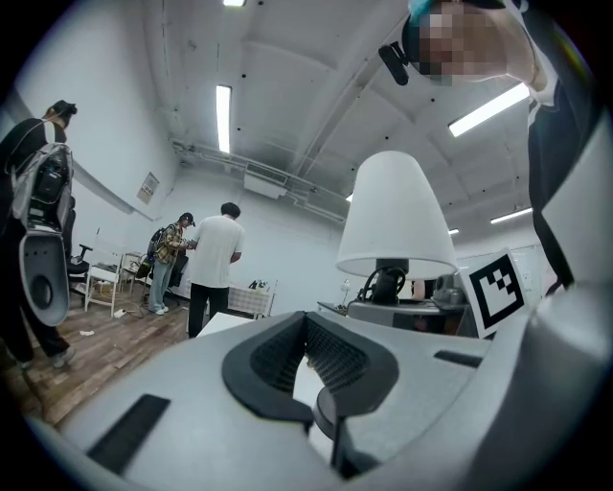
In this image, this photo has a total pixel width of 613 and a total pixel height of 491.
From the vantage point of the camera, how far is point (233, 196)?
305.2cm

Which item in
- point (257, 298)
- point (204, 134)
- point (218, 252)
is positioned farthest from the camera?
point (204, 134)

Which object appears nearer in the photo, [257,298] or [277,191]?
[257,298]

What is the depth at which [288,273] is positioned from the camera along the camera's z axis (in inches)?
130.09

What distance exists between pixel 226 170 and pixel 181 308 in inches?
120.39

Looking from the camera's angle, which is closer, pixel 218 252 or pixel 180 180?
pixel 218 252

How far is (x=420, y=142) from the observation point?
1835 mm

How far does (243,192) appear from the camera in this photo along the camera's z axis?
315.7 centimetres

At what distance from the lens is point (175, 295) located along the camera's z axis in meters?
2.19

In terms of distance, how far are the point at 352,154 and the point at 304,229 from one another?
6.623ft

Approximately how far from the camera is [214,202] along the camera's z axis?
2875 mm

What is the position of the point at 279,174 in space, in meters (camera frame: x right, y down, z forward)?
(-0.545, -1.406, 2.677)

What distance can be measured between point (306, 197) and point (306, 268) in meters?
1.67

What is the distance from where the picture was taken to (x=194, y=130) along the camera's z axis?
6.343ft

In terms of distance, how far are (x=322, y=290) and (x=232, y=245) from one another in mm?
2750

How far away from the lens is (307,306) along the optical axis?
3.35 metres

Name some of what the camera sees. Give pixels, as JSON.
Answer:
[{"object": "lamp", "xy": [392, 216]}]

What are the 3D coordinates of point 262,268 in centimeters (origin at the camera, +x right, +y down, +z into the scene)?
(-97.2, 53.9, 311.2)
